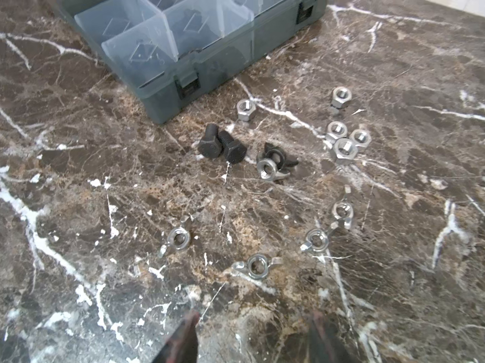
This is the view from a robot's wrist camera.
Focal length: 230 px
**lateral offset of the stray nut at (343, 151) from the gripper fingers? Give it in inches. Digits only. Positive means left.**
-3.8

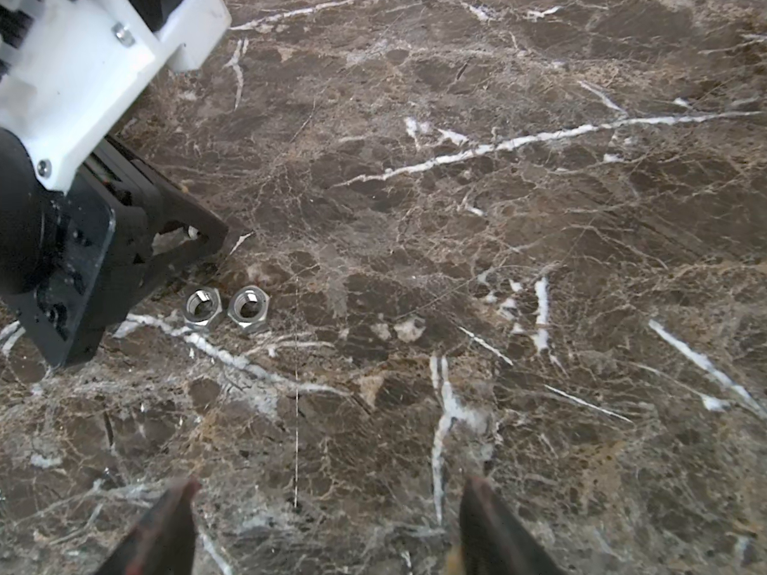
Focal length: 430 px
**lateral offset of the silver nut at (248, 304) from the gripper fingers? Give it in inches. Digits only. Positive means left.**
+1.7

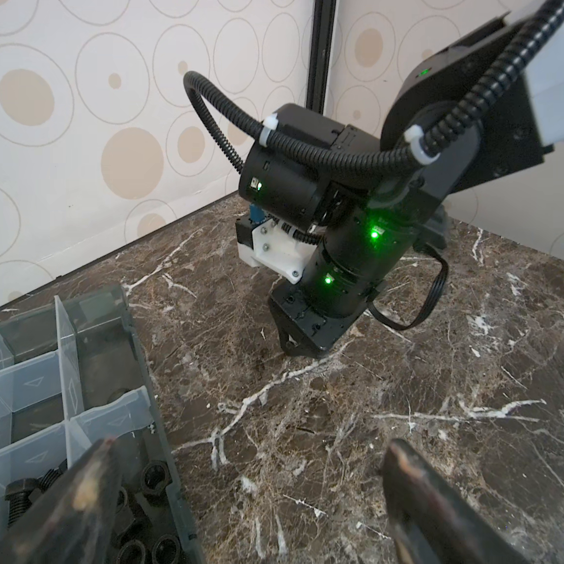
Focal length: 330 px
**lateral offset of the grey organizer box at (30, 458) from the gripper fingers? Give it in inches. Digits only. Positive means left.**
+6.9

